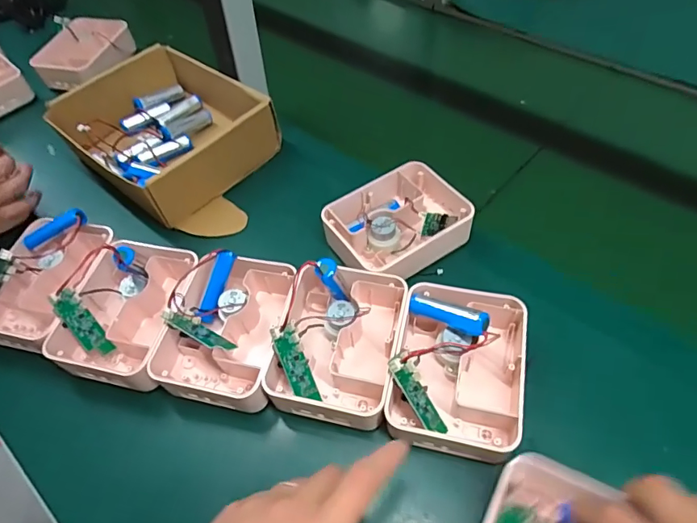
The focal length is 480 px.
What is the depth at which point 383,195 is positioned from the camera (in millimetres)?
499

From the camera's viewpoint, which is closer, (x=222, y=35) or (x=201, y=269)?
(x=201, y=269)

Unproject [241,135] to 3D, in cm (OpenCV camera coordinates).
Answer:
(-11.8, -13.9, 52.6)

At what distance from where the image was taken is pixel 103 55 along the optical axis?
2.225 feet

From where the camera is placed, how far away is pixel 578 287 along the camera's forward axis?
1.557ft

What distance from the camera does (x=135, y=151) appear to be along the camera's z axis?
22.60 inches

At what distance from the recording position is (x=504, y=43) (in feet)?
2.83

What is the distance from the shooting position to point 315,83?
0.66m

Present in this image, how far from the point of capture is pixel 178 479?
38.0 cm

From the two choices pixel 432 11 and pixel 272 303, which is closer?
pixel 272 303

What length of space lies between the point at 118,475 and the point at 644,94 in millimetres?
899

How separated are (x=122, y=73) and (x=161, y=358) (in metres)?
0.40

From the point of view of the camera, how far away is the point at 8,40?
0.80 meters

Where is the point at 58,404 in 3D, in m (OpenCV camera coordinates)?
(-0.253, 0.125, 0.416)

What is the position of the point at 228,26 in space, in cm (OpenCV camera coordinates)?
(-13.0, -25.5, 51.5)

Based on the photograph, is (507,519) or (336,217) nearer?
(507,519)

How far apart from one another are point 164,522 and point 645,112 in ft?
2.91

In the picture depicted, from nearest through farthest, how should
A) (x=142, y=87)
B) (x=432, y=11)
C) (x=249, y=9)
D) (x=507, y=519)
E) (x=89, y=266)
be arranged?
(x=507, y=519) → (x=89, y=266) → (x=249, y=9) → (x=142, y=87) → (x=432, y=11)

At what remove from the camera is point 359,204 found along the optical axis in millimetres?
489

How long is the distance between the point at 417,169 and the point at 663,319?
0.27 m

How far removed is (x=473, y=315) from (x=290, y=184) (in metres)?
0.30

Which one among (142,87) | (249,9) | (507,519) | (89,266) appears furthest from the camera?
(142,87)

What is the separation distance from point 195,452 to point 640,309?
41.4 cm
